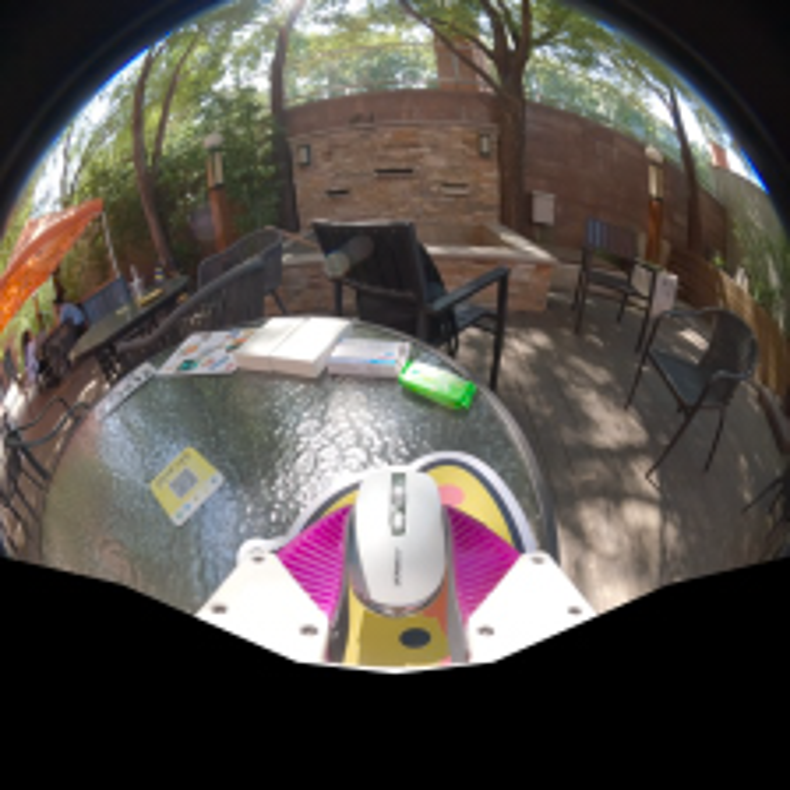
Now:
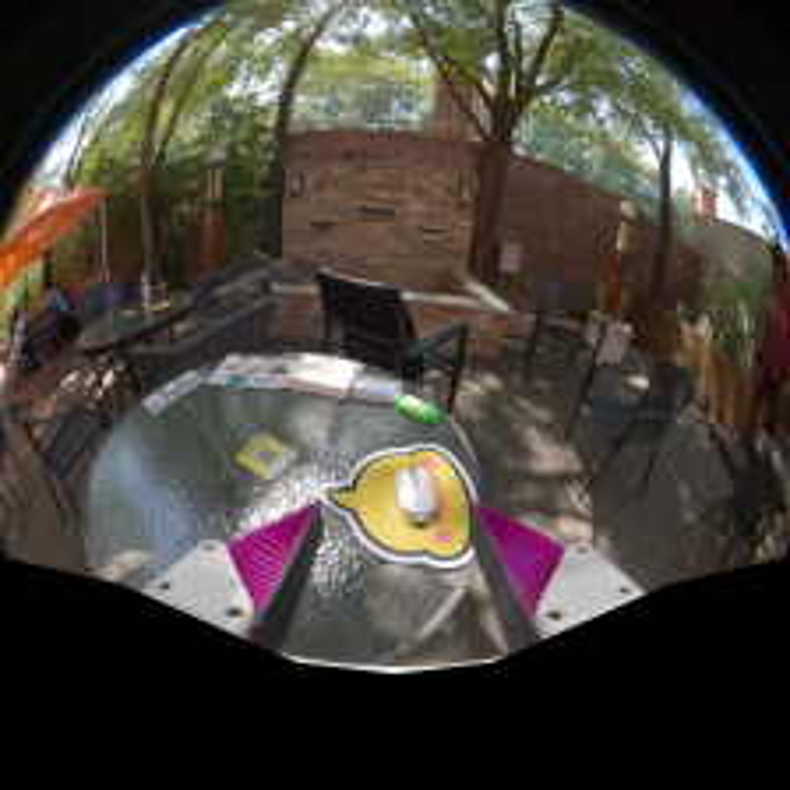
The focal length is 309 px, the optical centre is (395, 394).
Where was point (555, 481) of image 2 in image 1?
[620, 456]
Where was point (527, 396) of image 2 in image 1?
[580, 354]
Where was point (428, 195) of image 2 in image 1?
[446, 149]
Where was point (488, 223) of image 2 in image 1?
[515, 172]
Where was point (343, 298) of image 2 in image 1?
[347, 248]
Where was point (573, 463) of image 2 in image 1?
[637, 433]
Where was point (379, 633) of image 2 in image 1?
out of view
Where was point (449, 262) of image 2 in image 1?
[480, 216]
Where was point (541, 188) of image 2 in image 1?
[563, 135]
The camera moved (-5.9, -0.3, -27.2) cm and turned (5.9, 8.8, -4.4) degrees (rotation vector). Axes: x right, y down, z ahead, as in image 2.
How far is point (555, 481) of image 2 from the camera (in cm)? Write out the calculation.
Match in image 1: (620, 456)
Lens distortion: too large to triangulate
Estimated depth ~ 147.1 cm
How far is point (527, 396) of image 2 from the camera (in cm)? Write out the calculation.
Match in image 1: (580, 354)
Lens distortion: too large to triangulate
Estimated depth ~ 218.9 cm
